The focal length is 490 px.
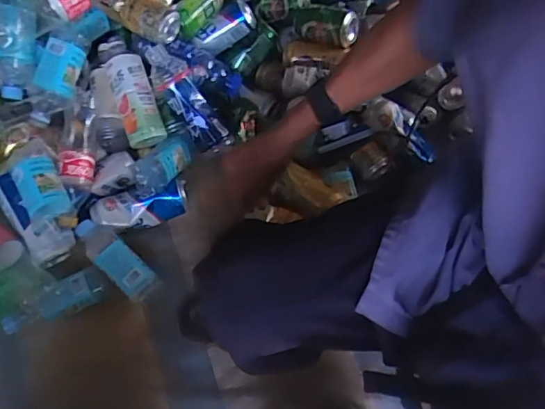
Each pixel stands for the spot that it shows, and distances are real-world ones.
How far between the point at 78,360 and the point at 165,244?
9.51 inches

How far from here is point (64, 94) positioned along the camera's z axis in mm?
857

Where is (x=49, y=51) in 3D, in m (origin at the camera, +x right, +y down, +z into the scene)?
(-0.380, -0.260, 0.843)

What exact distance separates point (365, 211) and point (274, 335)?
0.142 metres

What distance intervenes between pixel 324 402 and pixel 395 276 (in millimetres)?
414

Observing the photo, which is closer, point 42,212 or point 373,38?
point 373,38

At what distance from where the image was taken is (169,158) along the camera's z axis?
2.884 feet

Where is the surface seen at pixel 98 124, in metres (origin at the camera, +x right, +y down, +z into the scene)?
(-0.322, -0.147, 0.913)

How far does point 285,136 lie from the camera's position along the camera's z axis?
0.585 m

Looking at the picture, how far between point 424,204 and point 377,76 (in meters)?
0.168

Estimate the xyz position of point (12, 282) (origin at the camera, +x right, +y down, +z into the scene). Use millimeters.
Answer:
(-428, 128, 812)

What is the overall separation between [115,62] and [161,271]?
0.384 meters

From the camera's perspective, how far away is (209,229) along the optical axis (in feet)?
2.995

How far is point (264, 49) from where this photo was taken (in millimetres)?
992

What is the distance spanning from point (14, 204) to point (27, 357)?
0.253 m

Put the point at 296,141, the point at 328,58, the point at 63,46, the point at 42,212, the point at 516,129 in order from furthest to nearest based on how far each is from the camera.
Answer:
1. the point at 328,58
2. the point at 63,46
3. the point at 42,212
4. the point at 296,141
5. the point at 516,129

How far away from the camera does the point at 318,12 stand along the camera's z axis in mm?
948

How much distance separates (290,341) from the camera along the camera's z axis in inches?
16.52

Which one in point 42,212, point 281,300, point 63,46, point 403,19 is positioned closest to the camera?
point 281,300

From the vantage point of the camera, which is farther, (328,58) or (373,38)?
(328,58)

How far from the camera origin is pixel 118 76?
875 mm

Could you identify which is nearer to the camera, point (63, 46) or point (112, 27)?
point (63, 46)

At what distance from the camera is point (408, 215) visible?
44.3 cm
